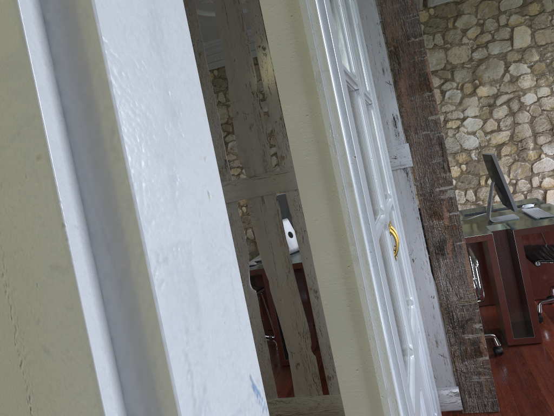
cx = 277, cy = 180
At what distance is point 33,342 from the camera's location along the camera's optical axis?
0.20 meters

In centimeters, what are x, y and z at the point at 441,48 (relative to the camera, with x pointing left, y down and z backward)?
(-172, -139, -502)

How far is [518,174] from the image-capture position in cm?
490

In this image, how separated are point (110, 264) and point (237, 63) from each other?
2.53 m

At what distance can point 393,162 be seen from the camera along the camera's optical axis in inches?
95.7

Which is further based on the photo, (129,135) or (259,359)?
(259,359)

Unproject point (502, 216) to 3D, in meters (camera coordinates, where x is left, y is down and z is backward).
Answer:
(-1.65, 0.26, -3.51)

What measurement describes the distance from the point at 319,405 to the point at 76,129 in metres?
2.74

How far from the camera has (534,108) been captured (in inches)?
190

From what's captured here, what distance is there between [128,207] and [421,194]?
7.68 ft

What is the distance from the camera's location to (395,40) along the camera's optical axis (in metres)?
2.39

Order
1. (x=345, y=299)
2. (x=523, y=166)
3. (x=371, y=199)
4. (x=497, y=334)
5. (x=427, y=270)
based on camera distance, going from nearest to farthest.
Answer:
1. (x=345, y=299)
2. (x=371, y=199)
3. (x=427, y=270)
4. (x=497, y=334)
5. (x=523, y=166)

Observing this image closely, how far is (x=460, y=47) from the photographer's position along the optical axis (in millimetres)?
4968

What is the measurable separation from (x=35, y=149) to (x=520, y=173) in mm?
5360

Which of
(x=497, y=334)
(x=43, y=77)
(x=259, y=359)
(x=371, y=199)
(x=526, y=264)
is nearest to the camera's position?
(x=43, y=77)

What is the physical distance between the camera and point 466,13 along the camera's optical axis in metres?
4.93

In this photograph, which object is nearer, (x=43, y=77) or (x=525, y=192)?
(x=43, y=77)

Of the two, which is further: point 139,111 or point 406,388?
point 406,388

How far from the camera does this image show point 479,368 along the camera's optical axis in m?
2.38

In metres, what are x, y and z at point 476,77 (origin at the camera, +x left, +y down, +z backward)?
(-2.06, -1.07, -4.94)

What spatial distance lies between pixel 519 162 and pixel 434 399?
11.5 ft

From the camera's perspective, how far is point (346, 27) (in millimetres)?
1515

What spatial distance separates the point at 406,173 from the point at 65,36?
7.69ft
